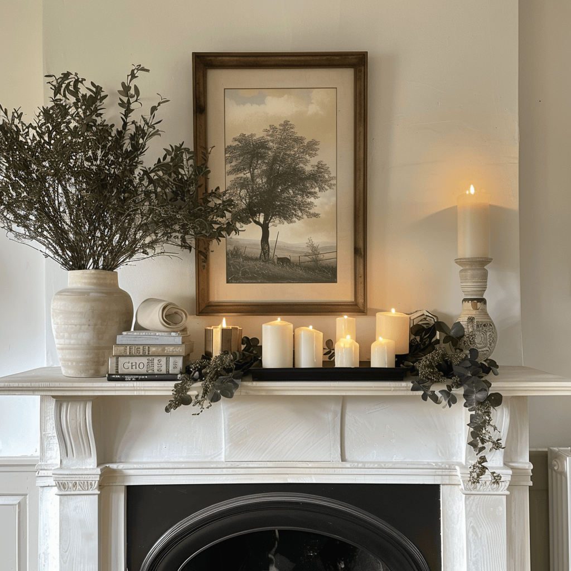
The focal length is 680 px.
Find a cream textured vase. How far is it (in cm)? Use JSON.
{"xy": [89, 321], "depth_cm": 185.1}
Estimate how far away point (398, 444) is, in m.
1.99
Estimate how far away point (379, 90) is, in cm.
209.9
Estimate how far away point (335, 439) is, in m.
1.98
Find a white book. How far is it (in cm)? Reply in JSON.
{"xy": [145, 364], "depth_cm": 184.1}
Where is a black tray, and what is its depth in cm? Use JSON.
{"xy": [329, 373], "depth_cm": 183.4}
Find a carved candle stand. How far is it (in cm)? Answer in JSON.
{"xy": [475, 306], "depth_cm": 195.0}
